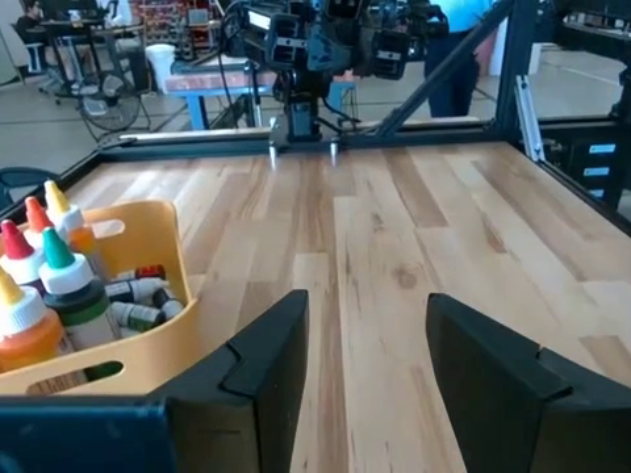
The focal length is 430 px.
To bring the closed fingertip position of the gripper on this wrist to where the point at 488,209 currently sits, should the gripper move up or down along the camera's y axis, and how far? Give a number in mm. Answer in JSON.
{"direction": "up", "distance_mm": 54}

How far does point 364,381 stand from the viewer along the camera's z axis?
0.991ft

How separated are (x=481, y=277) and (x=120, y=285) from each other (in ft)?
1.064

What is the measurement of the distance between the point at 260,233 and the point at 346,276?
140mm

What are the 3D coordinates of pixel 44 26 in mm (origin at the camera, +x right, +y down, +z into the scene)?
(-2664, -2062, 4316)

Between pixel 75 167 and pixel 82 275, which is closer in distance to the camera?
pixel 82 275

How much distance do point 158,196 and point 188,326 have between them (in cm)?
41.4

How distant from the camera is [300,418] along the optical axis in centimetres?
28.0

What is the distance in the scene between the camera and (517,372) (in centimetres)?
6.5

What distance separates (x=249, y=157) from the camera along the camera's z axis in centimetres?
77.2

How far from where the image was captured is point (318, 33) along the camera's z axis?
21.29 inches

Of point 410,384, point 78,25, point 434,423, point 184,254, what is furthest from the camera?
point 78,25

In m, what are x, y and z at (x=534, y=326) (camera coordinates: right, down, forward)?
(0.179, 0.073, 0.336)

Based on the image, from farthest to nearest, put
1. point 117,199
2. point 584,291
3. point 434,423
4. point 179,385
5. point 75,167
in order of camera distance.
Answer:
1. point 75,167
2. point 117,199
3. point 584,291
4. point 434,423
5. point 179,385

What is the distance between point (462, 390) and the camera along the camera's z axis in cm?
8.4

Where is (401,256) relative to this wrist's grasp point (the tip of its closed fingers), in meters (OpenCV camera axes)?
(0.075, 0.001, 0.336)

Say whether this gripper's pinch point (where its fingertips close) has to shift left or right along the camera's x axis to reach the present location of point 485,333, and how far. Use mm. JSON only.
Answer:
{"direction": "right", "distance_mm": 17}

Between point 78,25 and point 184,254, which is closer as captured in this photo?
point 184,254

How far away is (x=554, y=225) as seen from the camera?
0.476 meters

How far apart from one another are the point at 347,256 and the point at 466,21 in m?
0.470

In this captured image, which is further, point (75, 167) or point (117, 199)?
point (75, 167)

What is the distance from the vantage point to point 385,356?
321 millimetres

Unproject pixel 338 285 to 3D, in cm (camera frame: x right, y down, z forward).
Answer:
(2.3, 4.7, 40.7)

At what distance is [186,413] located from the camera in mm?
36

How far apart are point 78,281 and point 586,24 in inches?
37.18

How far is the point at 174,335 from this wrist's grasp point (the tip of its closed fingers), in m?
0.181

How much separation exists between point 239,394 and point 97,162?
32.75 inches
